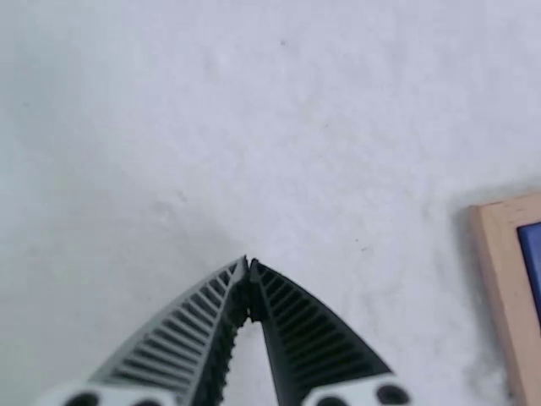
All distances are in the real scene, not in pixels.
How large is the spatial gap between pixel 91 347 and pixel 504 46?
0.17m

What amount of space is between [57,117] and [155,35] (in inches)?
1.76

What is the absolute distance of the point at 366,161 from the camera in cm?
12.6

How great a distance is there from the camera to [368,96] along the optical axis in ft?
0.41

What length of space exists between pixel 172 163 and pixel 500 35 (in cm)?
11.4

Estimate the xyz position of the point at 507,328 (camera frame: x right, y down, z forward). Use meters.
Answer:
(0.076, 0.040, 0.119)

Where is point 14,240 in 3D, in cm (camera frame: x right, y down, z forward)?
(-8.9, 1.5, 14.0)

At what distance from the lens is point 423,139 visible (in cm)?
12.4

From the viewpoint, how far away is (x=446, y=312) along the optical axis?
0.416 ft

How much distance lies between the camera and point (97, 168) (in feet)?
0.44

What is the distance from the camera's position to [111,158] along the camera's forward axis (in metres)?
0.13

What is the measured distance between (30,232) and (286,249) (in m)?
0.09

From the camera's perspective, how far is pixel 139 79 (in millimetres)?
132

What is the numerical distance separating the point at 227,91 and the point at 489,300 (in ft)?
0.36

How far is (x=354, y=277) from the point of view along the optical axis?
0.423 feet

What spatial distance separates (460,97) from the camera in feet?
0.41

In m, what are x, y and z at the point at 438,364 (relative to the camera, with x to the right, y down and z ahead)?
(0.059, 0.055, 0.129)
